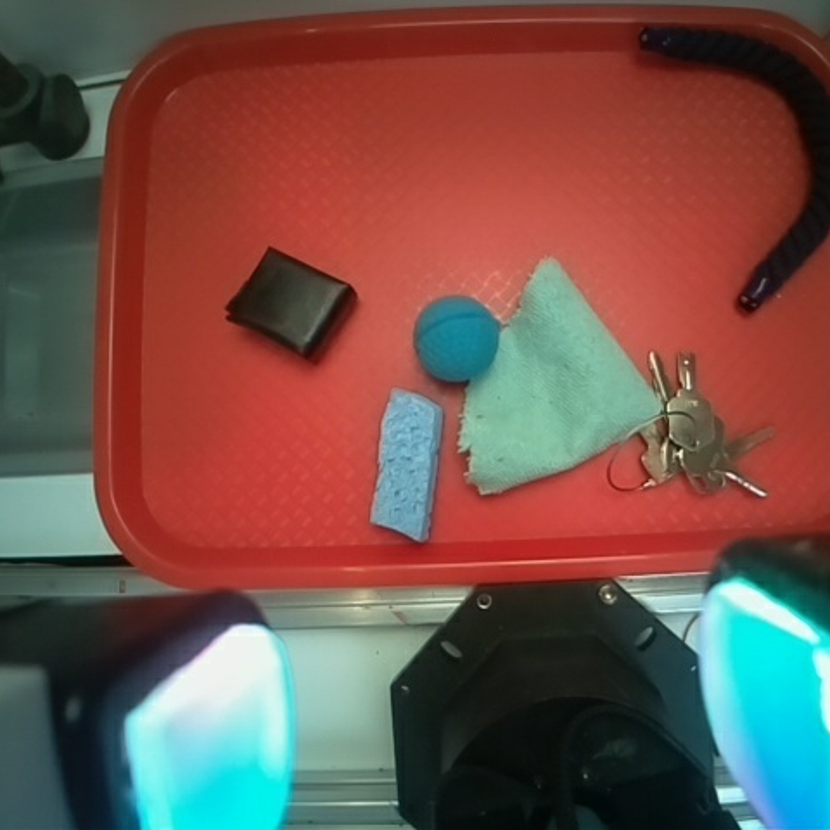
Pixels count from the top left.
What is the distance between the camera and the pale green cloth in cm?
=> About 28 cm
Tell me how wide the light-blue sponge is. Measure in cm.
=> About 3 cm
I'm curious how wide the blue ball is. Measure in cm.
=> About 4 cm
How wide is the black block, so I know how far to open the claw in cm?
=> About 5 cm
How long is it, the light-blue sponge in cm?
=> About 7 cm
